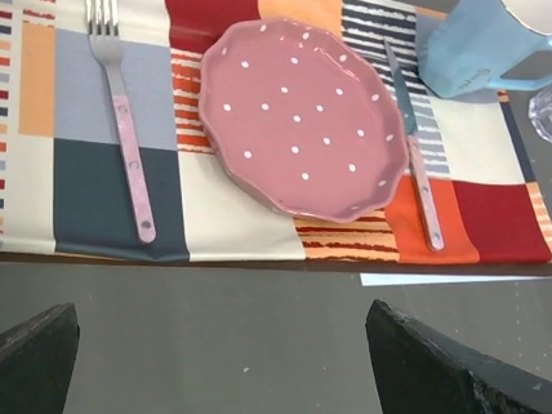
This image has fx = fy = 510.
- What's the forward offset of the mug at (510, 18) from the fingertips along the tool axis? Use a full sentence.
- For the fingertips to be even with the mug at (510, 18), the arm must advance 34.1 centimetres.
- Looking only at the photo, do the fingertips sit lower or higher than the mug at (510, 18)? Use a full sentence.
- The fingertips are lower in the photo.
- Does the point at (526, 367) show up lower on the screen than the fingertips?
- Yes.
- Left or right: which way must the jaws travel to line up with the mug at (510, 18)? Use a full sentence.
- For alignment with the mug at (510, 18), the direction of travel is right.
